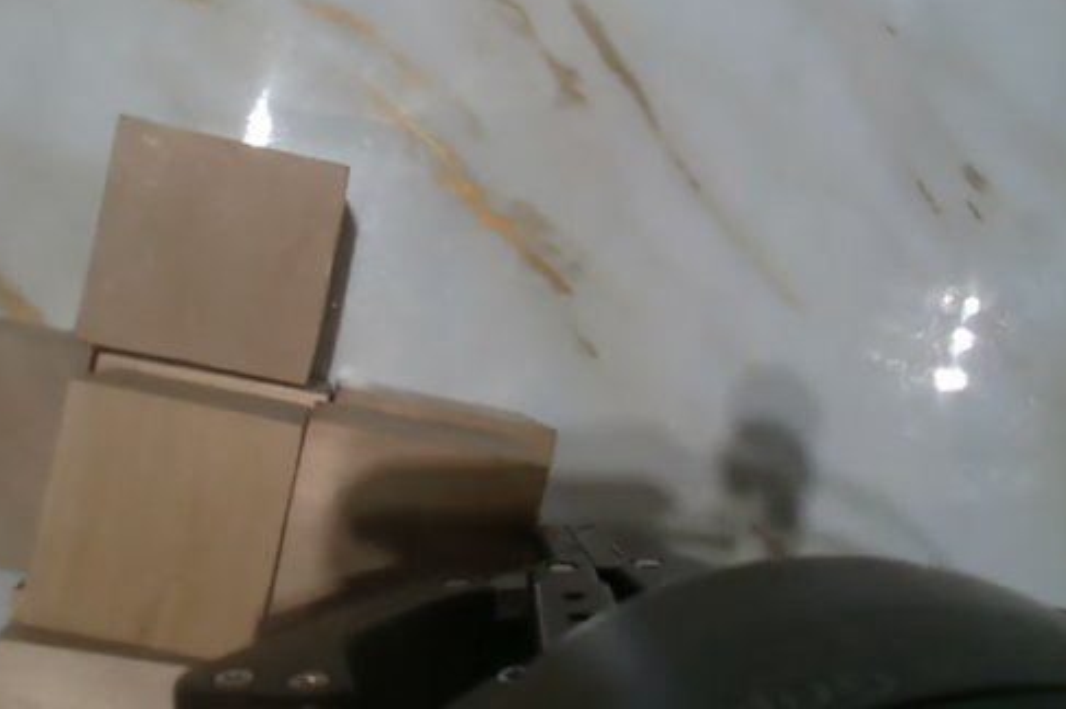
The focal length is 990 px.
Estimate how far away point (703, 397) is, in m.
0.317
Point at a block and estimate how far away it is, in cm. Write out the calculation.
Pixel: (206, 281)
Edges: (98, 228), (332, 277)
Apparent size = sqrt((332 - 98)**2 + (277 - 228)**2) = 239 px
True size ~ 5.9 cm
Distance from the camera = focal length * true size / apparent size = 990 * 5.9 / 239 = 24.4 cm
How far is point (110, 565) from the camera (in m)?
0.201
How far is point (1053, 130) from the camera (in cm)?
32.3
